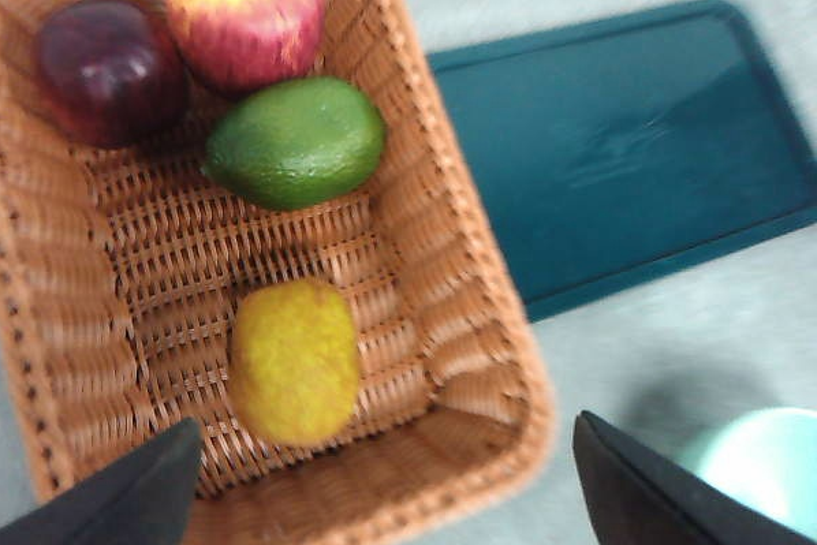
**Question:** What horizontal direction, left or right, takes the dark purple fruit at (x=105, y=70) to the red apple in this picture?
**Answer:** right

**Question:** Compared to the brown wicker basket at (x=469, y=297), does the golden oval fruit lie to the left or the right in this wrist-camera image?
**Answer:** left

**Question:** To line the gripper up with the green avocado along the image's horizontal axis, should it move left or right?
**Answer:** left

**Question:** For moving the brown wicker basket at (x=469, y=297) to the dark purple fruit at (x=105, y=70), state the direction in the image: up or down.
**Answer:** up

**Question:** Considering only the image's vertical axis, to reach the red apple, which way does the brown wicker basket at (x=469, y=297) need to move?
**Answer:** up

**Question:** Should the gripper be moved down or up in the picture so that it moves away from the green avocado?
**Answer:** down

